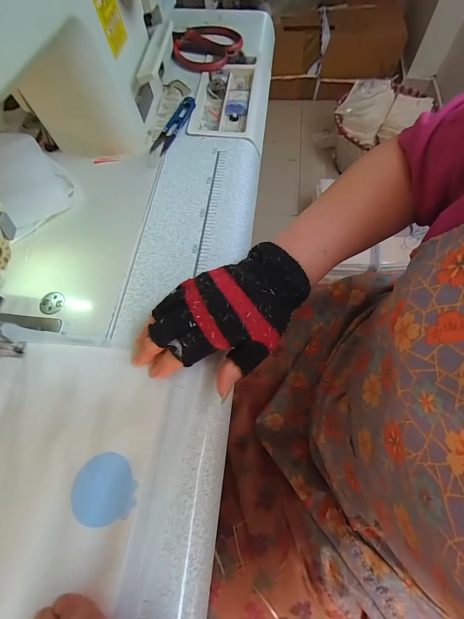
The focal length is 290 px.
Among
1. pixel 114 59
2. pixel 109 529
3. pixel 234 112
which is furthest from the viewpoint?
pixel 234 112

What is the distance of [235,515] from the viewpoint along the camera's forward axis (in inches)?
14.73

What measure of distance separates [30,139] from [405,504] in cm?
52.7

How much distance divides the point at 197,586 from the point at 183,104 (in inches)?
21.22

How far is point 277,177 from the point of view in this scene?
4.539 ft

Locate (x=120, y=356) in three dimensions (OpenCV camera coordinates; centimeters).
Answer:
(-10.4, 4.5, 27.7)

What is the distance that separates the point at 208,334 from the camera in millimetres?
234

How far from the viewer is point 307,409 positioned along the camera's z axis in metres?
0.44

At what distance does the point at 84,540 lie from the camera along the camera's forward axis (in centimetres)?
21.7

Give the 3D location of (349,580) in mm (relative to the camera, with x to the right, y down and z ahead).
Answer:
(126, 288, 294)

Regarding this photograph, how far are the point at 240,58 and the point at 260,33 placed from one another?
177 mm

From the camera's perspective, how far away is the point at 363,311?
388mm

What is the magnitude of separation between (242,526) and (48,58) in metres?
0.54

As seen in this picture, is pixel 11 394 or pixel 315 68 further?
pixel 315 68

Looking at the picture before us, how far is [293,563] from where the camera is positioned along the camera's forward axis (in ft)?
1.04

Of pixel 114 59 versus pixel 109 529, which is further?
pixel 114 59

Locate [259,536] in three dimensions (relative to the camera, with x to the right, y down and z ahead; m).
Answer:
(0.034, 0.273, 0.338)

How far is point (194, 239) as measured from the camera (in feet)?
1.08

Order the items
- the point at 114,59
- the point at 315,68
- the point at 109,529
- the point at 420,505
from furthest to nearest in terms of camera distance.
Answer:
the point at 315,68 → the point at 114,59 → the point at 109,529 → the point at 420,505

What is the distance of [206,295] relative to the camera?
238 millimetres

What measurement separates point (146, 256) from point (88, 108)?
0.18m

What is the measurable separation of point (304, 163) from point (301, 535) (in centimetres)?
152.3

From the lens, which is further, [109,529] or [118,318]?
[118,318]
